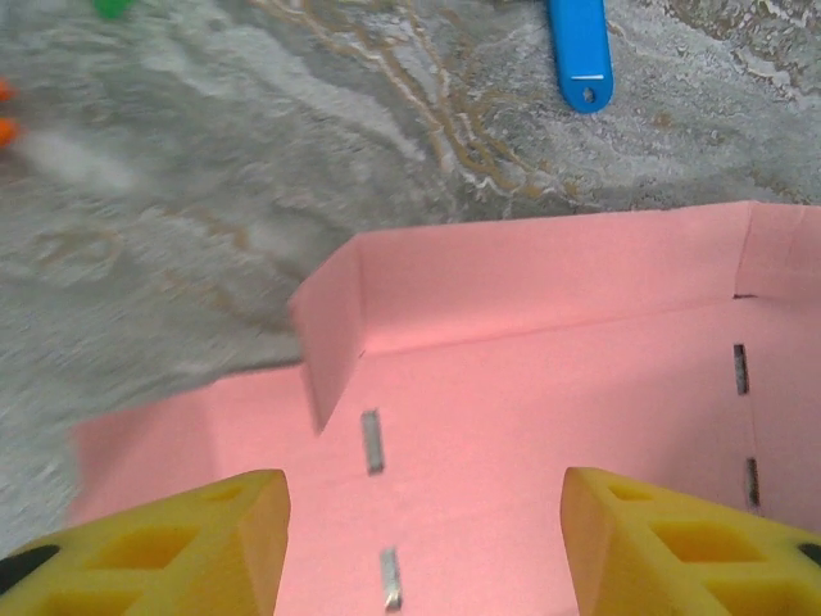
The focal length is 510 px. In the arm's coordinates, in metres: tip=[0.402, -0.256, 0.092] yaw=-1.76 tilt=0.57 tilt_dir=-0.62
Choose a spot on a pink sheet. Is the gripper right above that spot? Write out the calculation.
Pink sheet: pixel (520, 352)
Spot straight below the gripper: (367, 432)
Error right in the picture ~ 0.053 m
Error up in the picture ~ 0.025 m
Picture right, in the arm's axes = (cos(yaw), sin(yaw)) = (cos(-1.76), sin(-1.76)) = (-0.188, -0.982)
Picture up, in the arm's axes = (-sin(yaw), cos(yaw)) = (0.982, -0.188)
Move = error right * picture right + error up * picture up = 0.053 * (-0.188, -0.982) + 0.025 * (0.982, -0.188) = (0.015, -0.057) m
Target = tip + move = (0.402, -0.256) + (0.015, -0.057) = (0.417, -0.313) m
Length of the move = sqrt(0.015**2 + (-0.057)**2) = 0.059 m
Lined up (within 0.02 m)? 0.059 >= 0.02, so no
